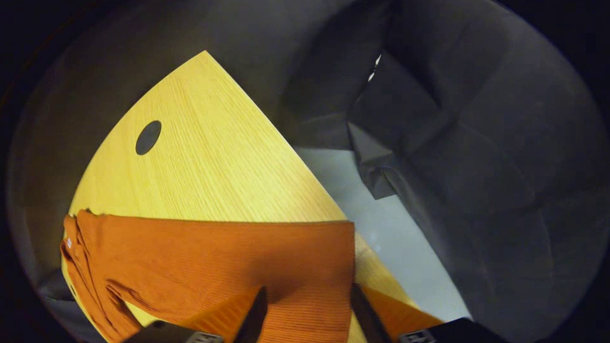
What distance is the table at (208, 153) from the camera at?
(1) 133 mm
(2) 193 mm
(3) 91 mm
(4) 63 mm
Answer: 2
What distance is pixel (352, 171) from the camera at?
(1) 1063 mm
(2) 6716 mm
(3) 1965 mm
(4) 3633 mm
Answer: 1
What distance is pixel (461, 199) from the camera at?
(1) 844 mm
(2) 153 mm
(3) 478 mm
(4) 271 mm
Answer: 3
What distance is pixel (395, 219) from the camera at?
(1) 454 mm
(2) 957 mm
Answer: 2
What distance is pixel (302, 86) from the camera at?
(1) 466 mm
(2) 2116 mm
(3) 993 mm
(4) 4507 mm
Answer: 1
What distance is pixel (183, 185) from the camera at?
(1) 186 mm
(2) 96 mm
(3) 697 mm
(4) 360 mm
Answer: 1
